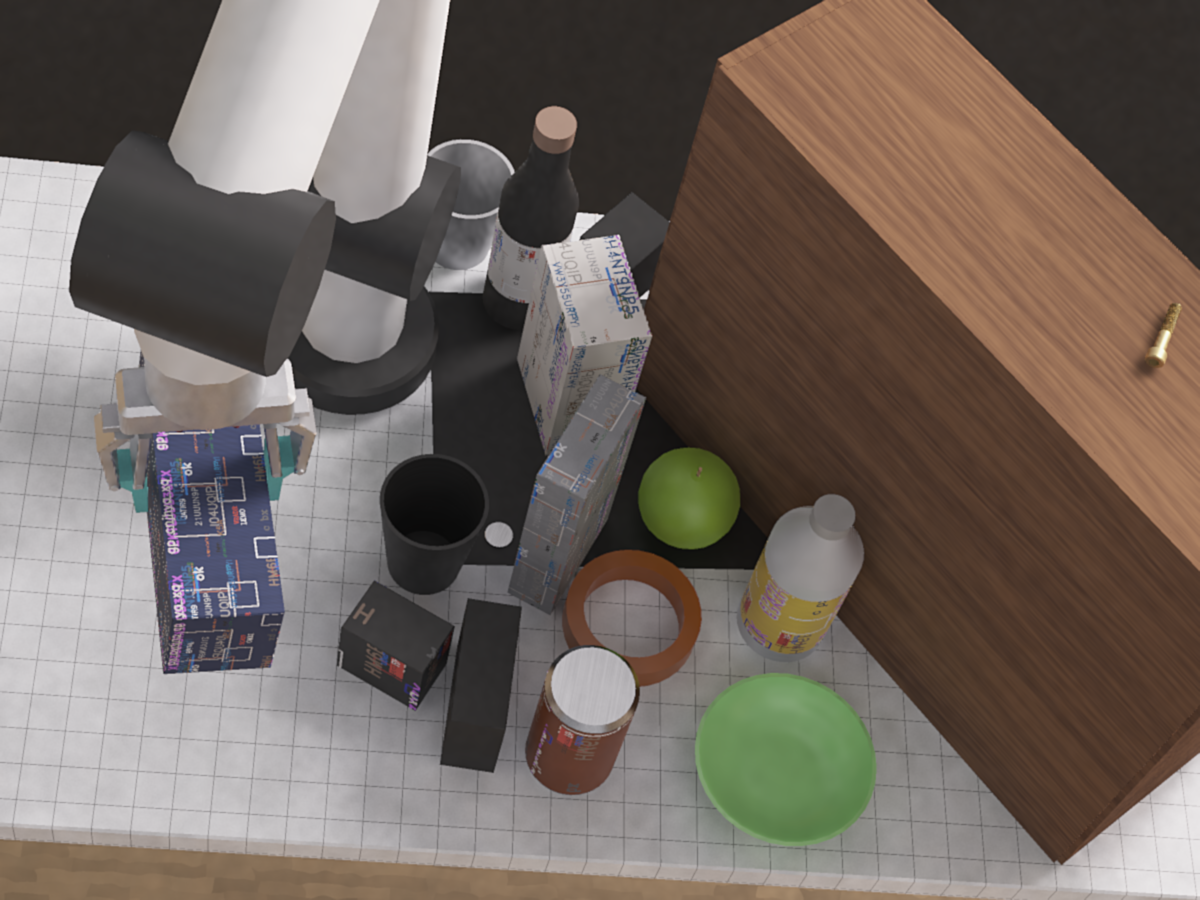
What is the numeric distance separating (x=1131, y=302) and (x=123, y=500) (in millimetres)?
755

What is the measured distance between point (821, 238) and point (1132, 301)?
0.674ft

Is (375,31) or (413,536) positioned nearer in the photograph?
(375,31)

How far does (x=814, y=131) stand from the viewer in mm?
1483

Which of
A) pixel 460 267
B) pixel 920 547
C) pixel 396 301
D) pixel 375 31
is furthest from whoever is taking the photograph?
pixel 460 267

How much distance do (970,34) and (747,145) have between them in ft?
2.27

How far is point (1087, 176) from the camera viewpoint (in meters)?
1.50

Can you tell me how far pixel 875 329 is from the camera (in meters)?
1.50

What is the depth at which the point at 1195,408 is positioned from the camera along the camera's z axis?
1.42 m

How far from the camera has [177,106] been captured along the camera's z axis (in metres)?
2.24

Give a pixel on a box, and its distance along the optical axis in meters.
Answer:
(394, 645), 1.608 meters

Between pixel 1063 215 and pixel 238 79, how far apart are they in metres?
0.56

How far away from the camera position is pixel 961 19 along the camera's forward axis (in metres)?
2.12

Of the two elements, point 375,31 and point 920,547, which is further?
point 920,547

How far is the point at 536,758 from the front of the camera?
161.7 centimetres

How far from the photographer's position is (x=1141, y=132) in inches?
88.93

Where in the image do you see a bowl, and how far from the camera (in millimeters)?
[785,759], 1676 millimeters

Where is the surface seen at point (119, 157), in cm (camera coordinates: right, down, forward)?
(-25.7, -15.7, 121.5)

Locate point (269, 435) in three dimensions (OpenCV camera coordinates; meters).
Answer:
(-0.203, -0.009, 1.393)
